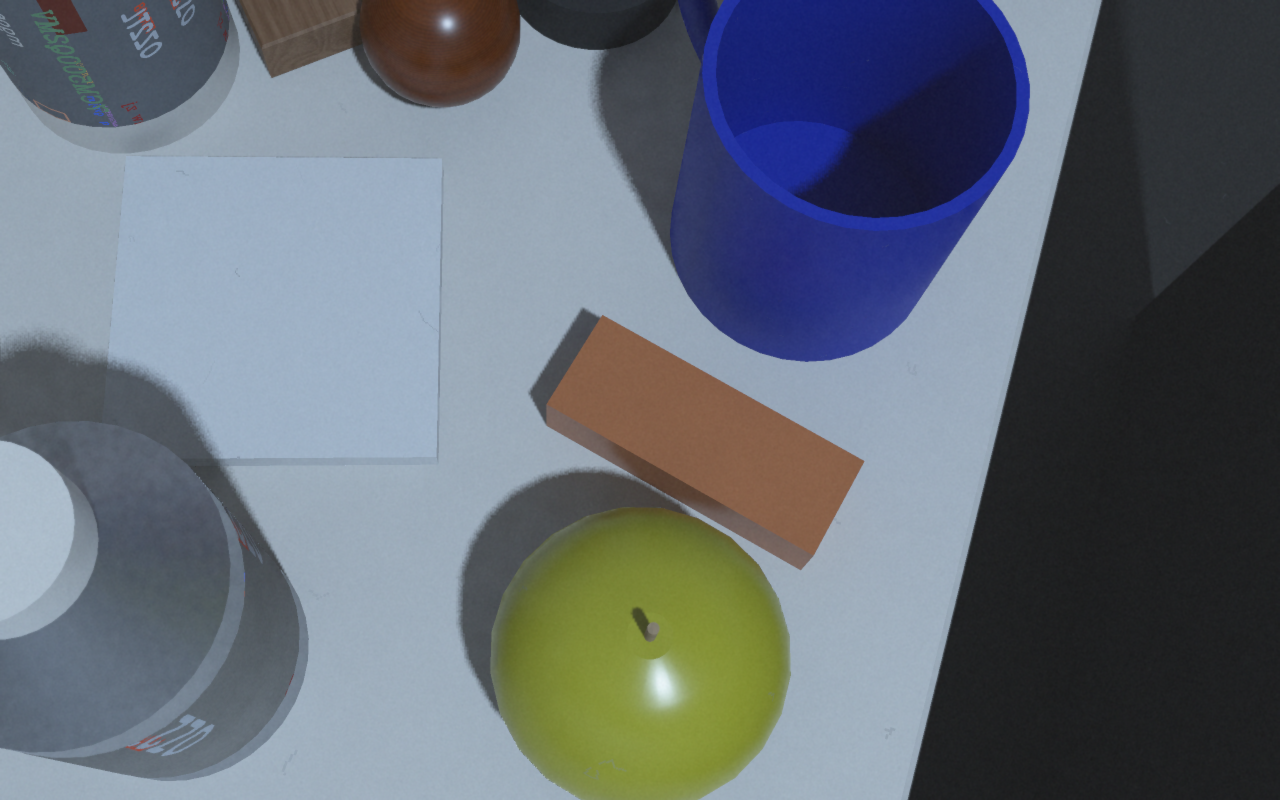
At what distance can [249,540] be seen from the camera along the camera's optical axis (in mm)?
306

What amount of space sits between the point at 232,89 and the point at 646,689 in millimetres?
213

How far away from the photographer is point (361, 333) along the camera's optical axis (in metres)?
0.379

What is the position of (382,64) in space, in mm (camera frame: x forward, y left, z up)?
(382, 67, 88)

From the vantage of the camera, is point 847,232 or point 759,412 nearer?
point 847,232

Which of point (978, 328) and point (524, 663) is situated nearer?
point (524, 663)

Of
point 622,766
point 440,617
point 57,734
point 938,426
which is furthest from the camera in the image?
point 938,426

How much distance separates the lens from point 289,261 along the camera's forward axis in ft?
1.260

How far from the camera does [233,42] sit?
401 mm

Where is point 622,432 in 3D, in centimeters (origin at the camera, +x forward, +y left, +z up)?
(36.4, 0.4, -0.8)

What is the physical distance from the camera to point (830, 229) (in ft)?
1.029

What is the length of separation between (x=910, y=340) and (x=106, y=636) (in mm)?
228

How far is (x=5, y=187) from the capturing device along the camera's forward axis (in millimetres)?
393

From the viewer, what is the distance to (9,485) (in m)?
0.231

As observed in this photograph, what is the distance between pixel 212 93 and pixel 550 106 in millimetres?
92

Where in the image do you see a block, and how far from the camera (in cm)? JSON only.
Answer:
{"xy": [702, 442], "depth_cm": 36.4}

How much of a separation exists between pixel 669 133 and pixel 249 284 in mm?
122

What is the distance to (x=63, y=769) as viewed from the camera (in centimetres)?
34.9
